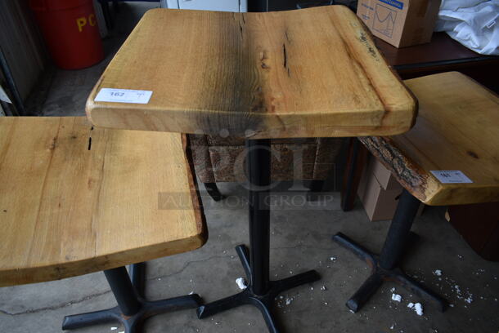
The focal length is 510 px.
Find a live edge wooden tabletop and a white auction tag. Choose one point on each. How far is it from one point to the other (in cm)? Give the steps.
Live edge wooden tabletop: at (256, 77), depth ≈ 101.9 cm
White auction tag: at (123, 95), depth ≈ 95.5 cm
Gap in the image plane ≈ 25.6 cm
Depth gap = 101.9 - 95.5 = 6.4 cm
Straight-line distance = √(gap in the image plane² + depth gap²) = √(25.6² + 6.4²) = 26.4 cm
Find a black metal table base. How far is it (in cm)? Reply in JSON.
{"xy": [129, 302], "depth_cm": 154.5}
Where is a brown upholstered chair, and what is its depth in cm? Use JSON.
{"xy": [284, 159], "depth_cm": 185.8}
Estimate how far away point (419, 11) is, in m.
1.757
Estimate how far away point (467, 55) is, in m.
1.821
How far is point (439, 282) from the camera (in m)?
1.721
